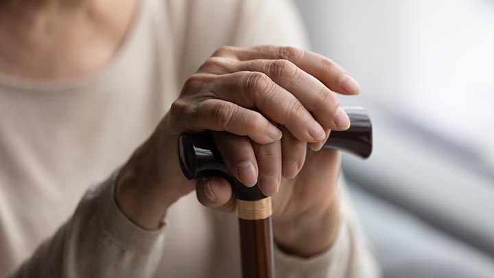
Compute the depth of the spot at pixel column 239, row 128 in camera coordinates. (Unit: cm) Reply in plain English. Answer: In this image, the depth of the spot at pixel column 239, row 128 is roughly 67.2 centimetres.
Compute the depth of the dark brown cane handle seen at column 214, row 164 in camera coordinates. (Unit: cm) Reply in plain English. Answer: In this image, the depth of the dark brown cane handle seen at column 214, row 164 is roughly 68.8 centimetres.
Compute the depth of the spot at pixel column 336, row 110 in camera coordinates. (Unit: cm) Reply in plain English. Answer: In this image, the depth of the spot at pixel column 336, row 110 is roughly 69.2 centimetres.
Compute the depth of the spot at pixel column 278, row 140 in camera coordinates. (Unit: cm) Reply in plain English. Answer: In this image, the depth of the spot at pixel column 278, row 140 is roughly 68.3 centimetres.
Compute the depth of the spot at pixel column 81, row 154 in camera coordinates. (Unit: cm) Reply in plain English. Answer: In this image, the depth of the spot at pixel column 81, row 154 is roughly 101.6 centimetres.
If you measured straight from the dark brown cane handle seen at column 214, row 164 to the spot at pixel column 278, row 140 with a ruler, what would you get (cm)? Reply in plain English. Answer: distance from the dark brown cane handle seen at column 214, row 164 to the spot at pixel column 278, row 140 is roughly 4.5 centimetres
